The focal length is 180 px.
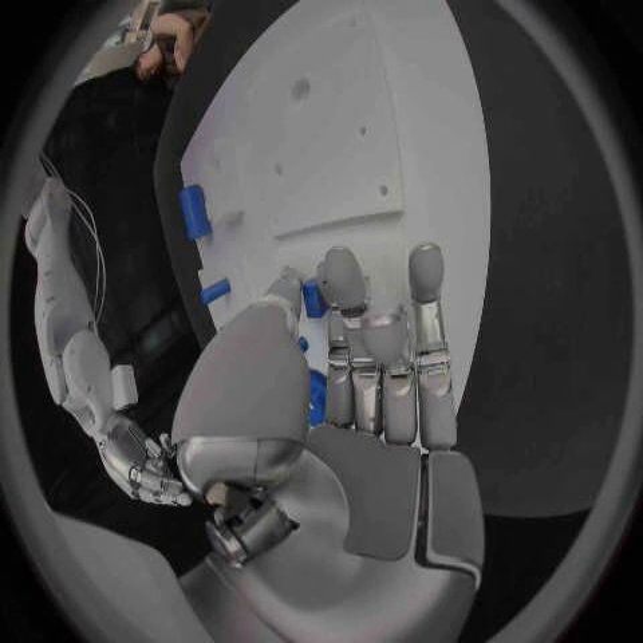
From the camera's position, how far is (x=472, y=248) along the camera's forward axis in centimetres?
8.0

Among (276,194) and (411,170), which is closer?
(411,170)

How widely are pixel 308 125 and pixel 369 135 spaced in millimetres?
43

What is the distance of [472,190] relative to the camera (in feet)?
0.225

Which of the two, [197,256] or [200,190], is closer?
[200,190]

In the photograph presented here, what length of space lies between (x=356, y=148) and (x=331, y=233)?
5.0cm

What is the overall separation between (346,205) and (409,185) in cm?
3.9

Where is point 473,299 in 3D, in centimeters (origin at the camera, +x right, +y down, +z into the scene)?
(9.0, -1.1, 8.9)

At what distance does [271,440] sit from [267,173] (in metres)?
0.153

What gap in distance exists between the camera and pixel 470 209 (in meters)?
0.073

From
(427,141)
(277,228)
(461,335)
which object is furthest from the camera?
(277,228)

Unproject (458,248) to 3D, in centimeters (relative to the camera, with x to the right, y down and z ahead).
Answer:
(7.6, -3.3, 8.4)

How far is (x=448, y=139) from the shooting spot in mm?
65

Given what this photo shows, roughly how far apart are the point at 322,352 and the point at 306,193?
11.8 centimetres

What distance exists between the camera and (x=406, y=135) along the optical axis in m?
0.076

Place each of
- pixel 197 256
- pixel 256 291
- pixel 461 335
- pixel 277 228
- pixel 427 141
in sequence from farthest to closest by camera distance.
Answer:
pixel 197 256, pixel 256 291, pixel 277 228, pixel 461 335, pixel 427 141

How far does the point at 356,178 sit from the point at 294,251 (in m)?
0.074

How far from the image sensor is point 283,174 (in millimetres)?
120

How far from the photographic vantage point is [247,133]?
0.125 m

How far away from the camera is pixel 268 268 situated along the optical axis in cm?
17.6

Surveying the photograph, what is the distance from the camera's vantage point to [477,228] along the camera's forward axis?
7.4cm

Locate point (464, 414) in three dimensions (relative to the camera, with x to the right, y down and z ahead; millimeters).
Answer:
(120, 64, 122)

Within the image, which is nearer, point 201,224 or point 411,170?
point 411,170
